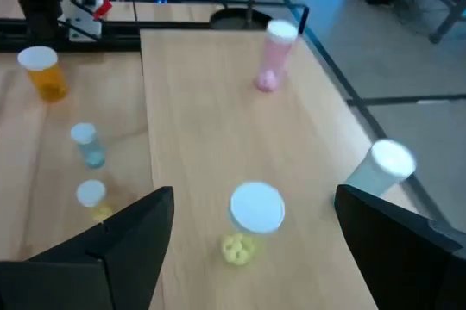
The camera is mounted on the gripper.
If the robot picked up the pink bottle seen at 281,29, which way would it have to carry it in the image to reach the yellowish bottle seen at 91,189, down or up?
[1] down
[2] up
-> [1] down
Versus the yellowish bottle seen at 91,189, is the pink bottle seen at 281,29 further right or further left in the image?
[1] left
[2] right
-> [2] right
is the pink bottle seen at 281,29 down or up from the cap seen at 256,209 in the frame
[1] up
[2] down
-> [1] up
